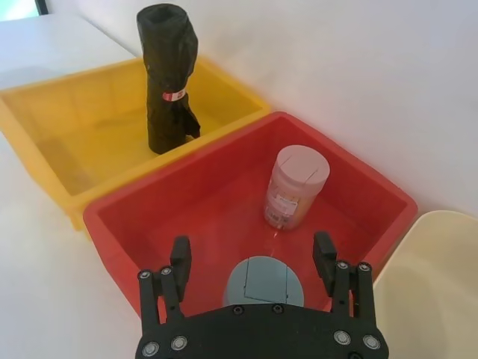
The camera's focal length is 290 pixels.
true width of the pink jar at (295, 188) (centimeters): 4.5
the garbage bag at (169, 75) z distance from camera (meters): 0.276
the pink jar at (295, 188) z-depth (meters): 0.259
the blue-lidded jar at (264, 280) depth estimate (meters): 0.186
